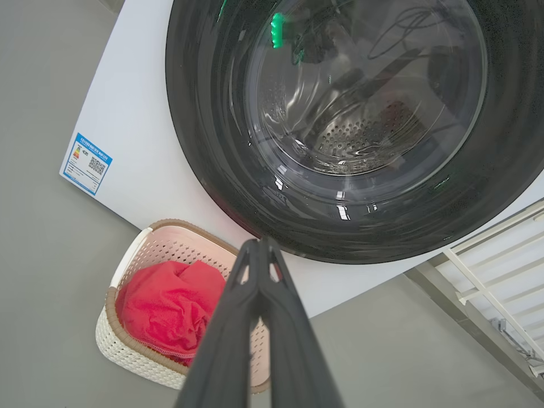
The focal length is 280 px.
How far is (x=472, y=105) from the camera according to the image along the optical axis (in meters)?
0.319

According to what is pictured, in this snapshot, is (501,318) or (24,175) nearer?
(24,175)

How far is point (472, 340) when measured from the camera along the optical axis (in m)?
1.355

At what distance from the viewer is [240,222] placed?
0.435m

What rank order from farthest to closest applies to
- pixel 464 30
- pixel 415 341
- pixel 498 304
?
pixel 498 304 → pixel 415 341 → pixel 464 30

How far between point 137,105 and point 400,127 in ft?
1.195

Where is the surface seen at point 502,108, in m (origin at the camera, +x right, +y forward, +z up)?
(0.257, 0.299, 0.106)

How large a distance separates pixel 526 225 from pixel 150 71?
1.515m

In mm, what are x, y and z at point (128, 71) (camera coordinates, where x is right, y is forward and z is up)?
(-191, 355, 176)

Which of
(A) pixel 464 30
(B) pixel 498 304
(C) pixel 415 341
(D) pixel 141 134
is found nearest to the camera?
(A) pixel 464 30

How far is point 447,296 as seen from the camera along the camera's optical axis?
1.337 meters

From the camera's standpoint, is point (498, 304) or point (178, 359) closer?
point (178, 359)

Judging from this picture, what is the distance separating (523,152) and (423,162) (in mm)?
109

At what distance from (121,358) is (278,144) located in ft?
1.149

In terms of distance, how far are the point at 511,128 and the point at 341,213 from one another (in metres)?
0.225

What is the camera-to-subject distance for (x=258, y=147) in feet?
1.290

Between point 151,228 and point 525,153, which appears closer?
point 525,153

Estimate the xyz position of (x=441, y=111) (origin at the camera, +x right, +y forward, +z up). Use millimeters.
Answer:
(213, 343, 116)

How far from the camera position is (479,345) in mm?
1350

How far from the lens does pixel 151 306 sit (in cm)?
36.4

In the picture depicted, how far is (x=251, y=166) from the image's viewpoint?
15.37 inches

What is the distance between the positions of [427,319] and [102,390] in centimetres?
126.2

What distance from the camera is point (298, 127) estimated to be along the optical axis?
39.6cm
